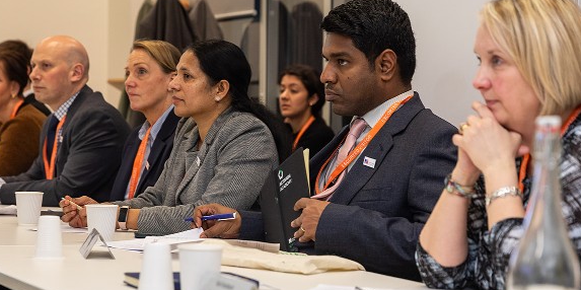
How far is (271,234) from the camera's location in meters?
2.89

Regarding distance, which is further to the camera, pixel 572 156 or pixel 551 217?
pixel 572 156

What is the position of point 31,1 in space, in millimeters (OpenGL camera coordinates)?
(-2201, 1222, -8212)

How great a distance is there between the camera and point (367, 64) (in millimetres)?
2969

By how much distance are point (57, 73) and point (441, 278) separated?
9.93 ft

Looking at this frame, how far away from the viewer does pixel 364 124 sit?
2942 mm

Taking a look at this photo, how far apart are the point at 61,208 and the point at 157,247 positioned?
1876 mm

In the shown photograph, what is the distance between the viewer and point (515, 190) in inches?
74.3

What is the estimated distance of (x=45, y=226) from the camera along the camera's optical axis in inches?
94.4

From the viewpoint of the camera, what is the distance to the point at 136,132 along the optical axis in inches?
160

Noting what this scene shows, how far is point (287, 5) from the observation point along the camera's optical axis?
6.59 metres

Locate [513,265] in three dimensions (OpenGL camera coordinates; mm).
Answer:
(294, -159, -1301)

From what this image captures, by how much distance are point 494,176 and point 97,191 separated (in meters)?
2.66

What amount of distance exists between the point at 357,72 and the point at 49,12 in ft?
19.2

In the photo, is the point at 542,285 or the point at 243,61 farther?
the point at 243,61

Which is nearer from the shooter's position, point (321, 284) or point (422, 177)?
point (321, 284)

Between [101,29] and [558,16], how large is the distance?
271 inches

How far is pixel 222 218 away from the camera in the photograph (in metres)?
2.81

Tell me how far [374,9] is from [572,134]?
122cm

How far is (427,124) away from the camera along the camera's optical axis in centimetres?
271

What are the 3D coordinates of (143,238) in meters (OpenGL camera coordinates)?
(-0.44, -0.28, -2.91)

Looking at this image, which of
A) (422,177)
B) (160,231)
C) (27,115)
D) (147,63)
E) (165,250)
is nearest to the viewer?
(165,250)

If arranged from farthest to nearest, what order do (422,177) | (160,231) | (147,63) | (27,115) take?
(27,115) → (147,63) → (160,231) → (422,177)
